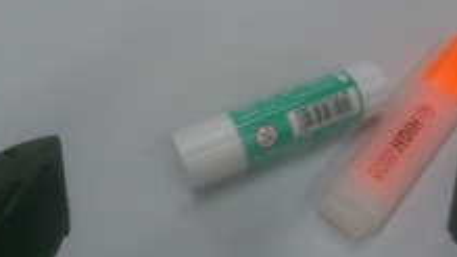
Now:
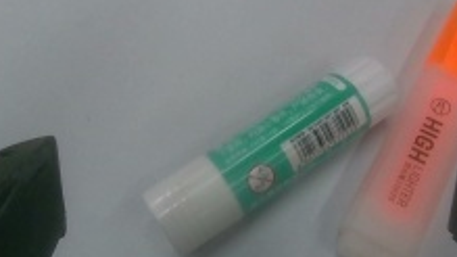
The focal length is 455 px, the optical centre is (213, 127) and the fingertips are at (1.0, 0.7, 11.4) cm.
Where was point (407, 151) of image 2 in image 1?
[390, 139]
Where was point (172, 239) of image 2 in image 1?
[186, 173]
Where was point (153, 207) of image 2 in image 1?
[177, 143]
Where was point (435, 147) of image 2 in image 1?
[413, 140]
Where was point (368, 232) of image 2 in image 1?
[345, 194]
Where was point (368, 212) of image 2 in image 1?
[349, 179]
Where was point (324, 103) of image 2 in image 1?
[327, 88]
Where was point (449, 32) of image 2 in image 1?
[442, 57]
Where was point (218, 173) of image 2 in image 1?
[234, 126]
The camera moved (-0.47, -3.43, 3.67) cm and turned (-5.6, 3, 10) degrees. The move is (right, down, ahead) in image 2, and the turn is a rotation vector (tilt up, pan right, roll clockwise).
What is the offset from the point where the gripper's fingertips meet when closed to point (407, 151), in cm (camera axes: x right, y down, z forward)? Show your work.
In image 1: (390, 139)
Lens distortion: small
Without the rotation = (390, 139) rotated by (5.6, -3, -10) degrees = (360, 66)
Shift in y = 66 − 151 = -85 px
Pixels from centre = 66 − 127 = -61 px
Depth = (focal length × move down − pixels from centre × move ahead) ÷ shift = (455 × (-3.43) − (-61) × 3.67) ÷ (-85) = (-1560.65 − (-223.87)) ÷ (-85) = -1336.78 ÷ (-85) = 15.7 cm
Right of the camera = (x − centre x) × depth ÷ focal length = (407 − 213) × 15.7 ÷ 455 = 6.7 cm
Down from the camera = (y − centre y) × depth ÷ focal length = (151 − 127) × 15.7 ÷ 455 = 0.8 cm
From the fingertips = (right, down, depth) − fingertips = (6.7, 0.8, 15.7) − (1.0, 0.7, 11.4) = (5.7, 0.1, 4.3) cm
Would the fingertips close on that exact spot? no
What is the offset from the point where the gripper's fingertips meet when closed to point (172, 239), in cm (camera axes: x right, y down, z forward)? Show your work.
In image 1: (186, 173)
Lens distortion: small
Without the rotation = (186, 173) rotated by (5.6, -3, -10) degrees = (167, 135)
Shift in y = 135 − 239 = -104 px
Pixels from centre = 135 − 127 = 8 px
Depth = (focal length × move down − pixels from centre × move ahead) ÷ shift = (455 × (-3.43) − 8 × 3.67) ÷ (-104) = (-1560.65 − 29.36) ÷ (-104) = -1590.01 ÷ (-104) = 15.3 cm
Right of the camera = (x − centre x) × depth ÷ focal length = (172 − 213) × 15.3 ÷ 455 = -1.4 cm
Down from the camera = (y − centre y) × depth ÷ focal length = (239 − 127) × 15.3 ÷ 455 = 3.8 cm
From the fingertips = (right, down, depth) − fingertips = (-1.4, 3.8, 15.3) − (1.0, 0.7, 11.4) = (-2.4, 3.1, 3.9) cm
Would the fingertips close on that exact spot? no
